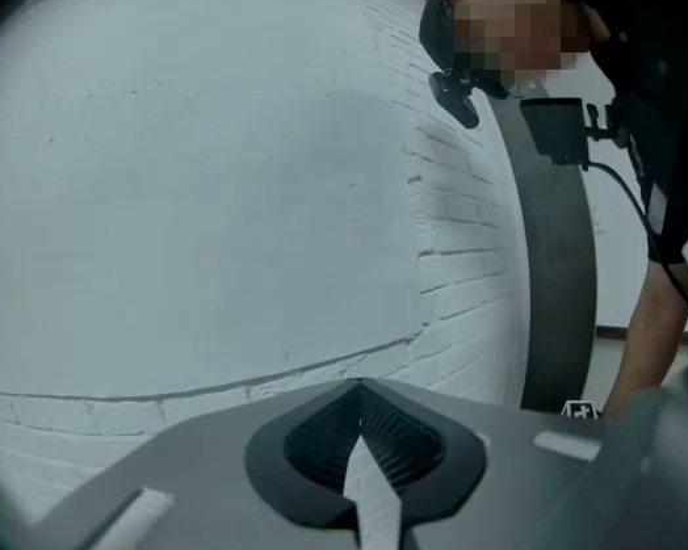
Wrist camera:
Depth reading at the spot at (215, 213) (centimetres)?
20.4 centimeters.
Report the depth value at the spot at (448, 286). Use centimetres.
34.2 centimeters.
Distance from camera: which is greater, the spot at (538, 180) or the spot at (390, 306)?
The spot at (538, 180).
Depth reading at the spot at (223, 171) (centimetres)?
20.7 centimeters.
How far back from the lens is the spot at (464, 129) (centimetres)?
40.4 centimeters.
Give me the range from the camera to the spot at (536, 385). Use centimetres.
43.9 centimeters.
